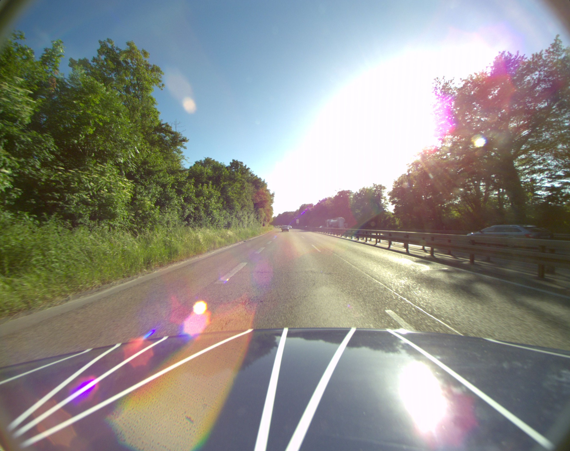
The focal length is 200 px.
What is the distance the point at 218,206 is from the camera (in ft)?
73.6

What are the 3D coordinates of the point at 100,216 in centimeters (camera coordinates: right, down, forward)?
(-792, -48, 855)

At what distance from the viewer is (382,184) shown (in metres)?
52.6

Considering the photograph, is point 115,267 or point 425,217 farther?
point 425,217

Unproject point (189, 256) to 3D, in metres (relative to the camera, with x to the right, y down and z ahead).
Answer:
(-4.78, 1.41, 9.92)

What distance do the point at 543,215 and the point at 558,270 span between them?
71.7 feet

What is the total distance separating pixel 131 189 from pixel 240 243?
422 inches

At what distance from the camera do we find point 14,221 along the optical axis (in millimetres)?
6191

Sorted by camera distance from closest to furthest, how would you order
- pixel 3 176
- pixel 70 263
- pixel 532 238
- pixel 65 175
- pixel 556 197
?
pixel 70 263 → pixel 3 176 → pixel 65 175 → pixel 532 238 → pixel 556 197

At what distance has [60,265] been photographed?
494cm

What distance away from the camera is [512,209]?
70.9 ft

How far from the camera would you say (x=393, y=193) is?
43.3 metres

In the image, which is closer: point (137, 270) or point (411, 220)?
point (137, 270)

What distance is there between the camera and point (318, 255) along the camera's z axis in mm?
10711

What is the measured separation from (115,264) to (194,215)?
12646 millimetres

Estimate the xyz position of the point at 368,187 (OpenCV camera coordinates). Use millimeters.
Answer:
(22377, -10800, 54501)

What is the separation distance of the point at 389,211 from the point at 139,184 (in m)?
54.8

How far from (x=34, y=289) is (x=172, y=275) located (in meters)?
3.18

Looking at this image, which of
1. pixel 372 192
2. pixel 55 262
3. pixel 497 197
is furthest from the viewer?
pixel 372 192

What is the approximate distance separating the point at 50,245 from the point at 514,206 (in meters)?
34.7

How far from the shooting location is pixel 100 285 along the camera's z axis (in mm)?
5280

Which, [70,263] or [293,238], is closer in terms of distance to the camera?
[70,263]

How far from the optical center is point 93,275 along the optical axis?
5274mm
